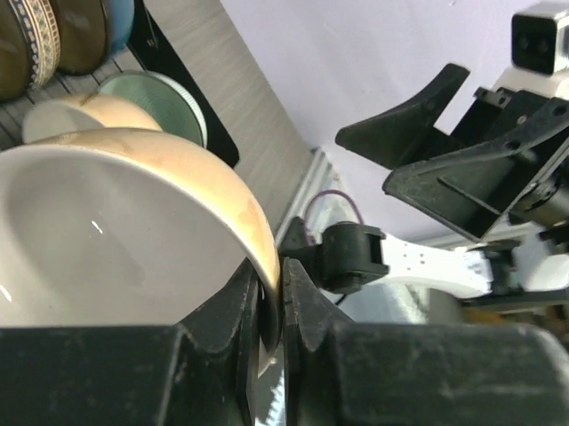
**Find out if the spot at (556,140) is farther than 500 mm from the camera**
No

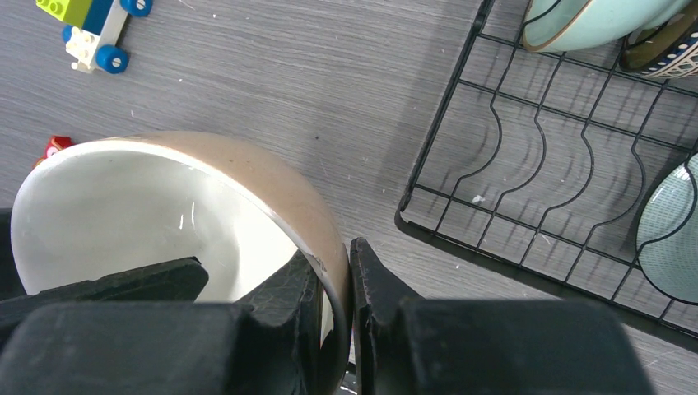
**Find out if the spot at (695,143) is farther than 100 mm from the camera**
Yes

